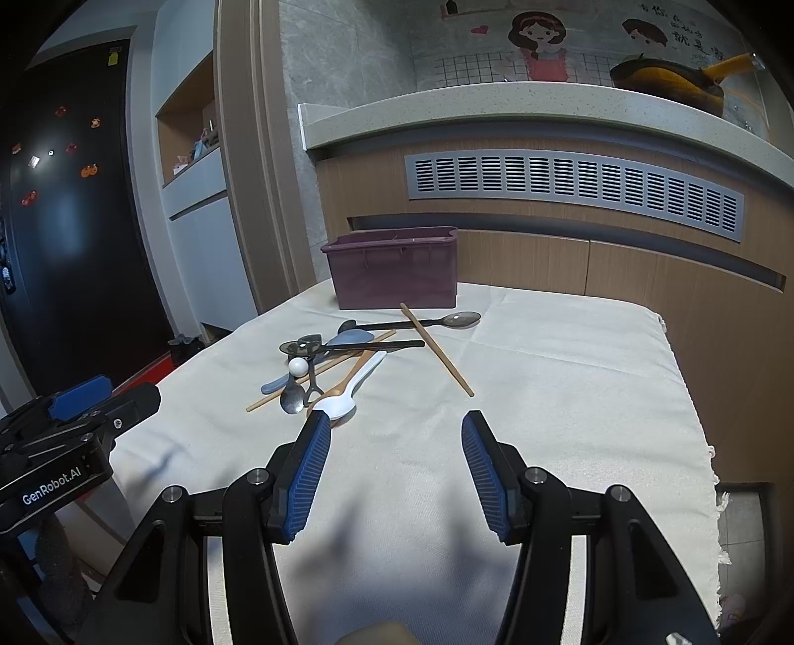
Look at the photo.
Question: Which is the more faraway one, the metal spoon at column 293, row 395 or the vent at column 547, row 175?
Answer: The vent is the more distant one.

Question: Length of the purple bin (longest side) (inches)?
Answer: Approximately 7.0 inches.

Question: Distance, the vent at column 547, row 175 to the metal spoon at column 293, row 395 (inches)?
Answer: Around 17.2 inches.

